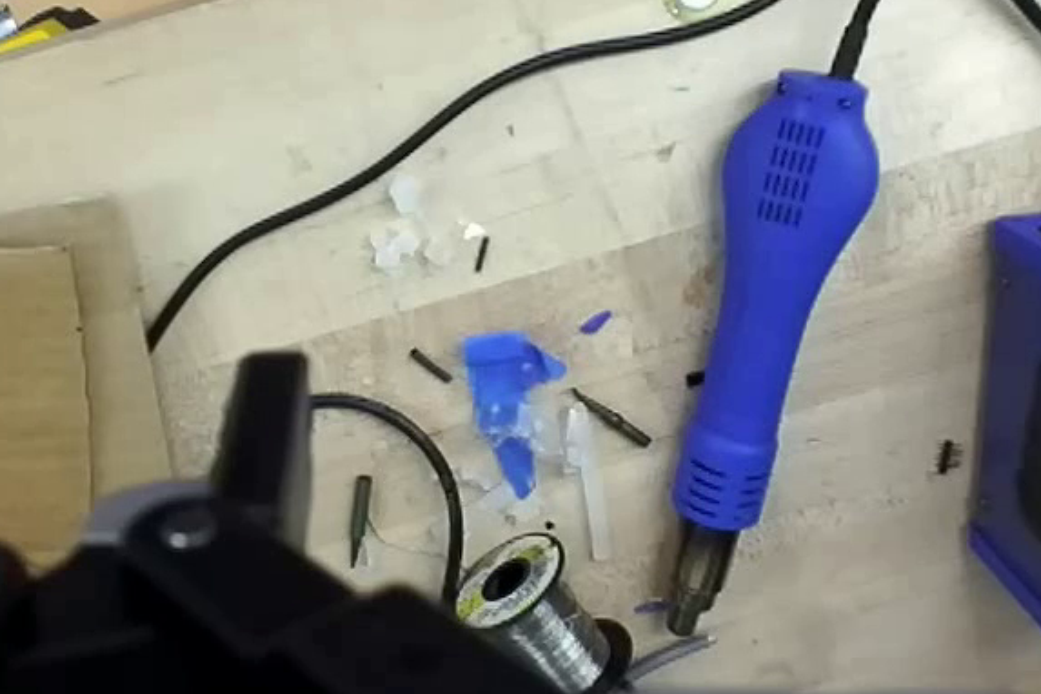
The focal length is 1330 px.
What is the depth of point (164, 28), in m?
0.49
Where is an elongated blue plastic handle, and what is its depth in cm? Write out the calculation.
Location: (798, 168)
Edge pixels: (685, 516), (831, 78)
Apparent size = √((831 − 685)² + (516 − 78)²) = 462 px
Real size ≈ 18.2 cm
Depth = focal length × real size ÷ apparent size = 1330 × 18.2 ÷ 462 = 52.4 cm
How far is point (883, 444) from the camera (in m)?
0.57
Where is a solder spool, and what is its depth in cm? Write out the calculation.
Location: (515, 604)
Edge pixels: (479, 558), (626, 668)
Apparent size = √((626 − 479)² + (668 − 558)²) = 184 px
Real size ≈ 7.5 cm
Depth = focal length × real size ÷ apparent size = 1330 × 7.5 ÷ 184 = 54.2 cm
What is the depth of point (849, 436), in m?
0.56
